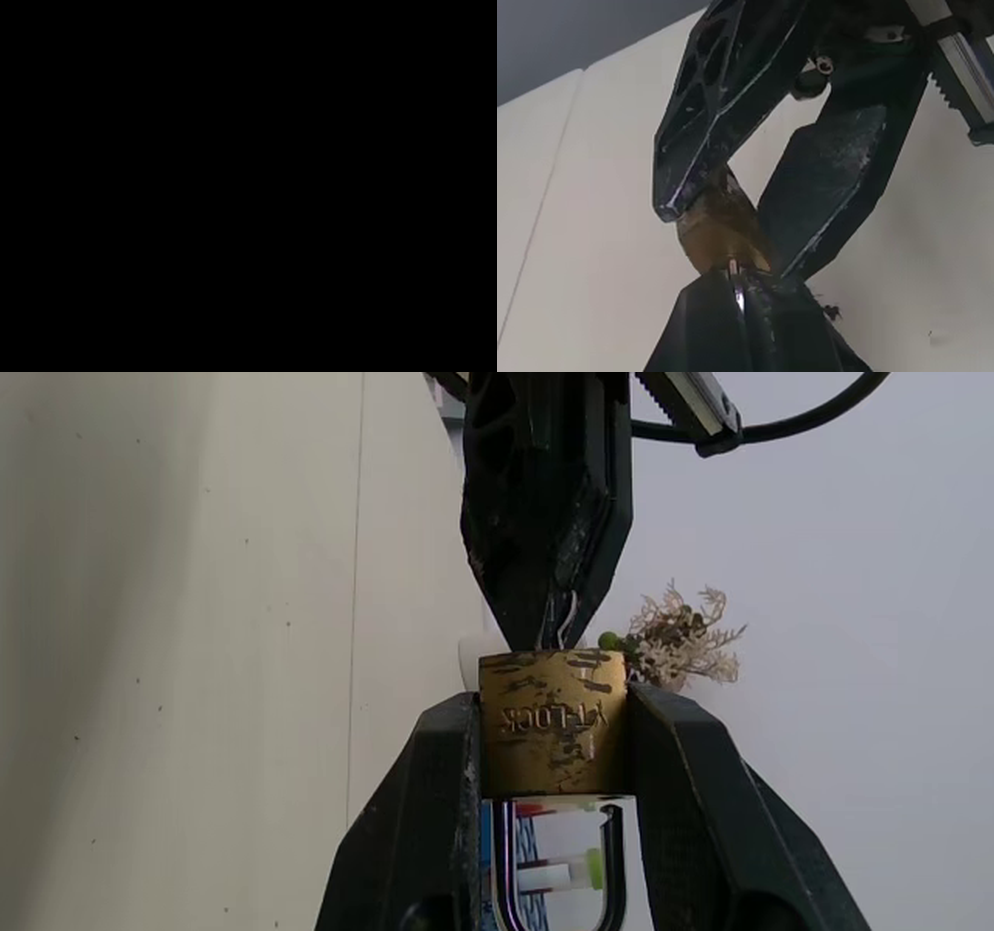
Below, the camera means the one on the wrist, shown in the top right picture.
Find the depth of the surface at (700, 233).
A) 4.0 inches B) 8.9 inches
A) 4.0 inches
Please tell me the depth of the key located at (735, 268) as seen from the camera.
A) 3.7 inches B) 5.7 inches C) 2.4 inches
A) 3.7 inches
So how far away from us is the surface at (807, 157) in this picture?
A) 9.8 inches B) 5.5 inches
B) 5.5 inches
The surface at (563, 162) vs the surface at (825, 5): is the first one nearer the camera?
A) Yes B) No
B) No
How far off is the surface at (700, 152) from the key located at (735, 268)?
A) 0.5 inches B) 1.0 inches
B) 1.0 inches
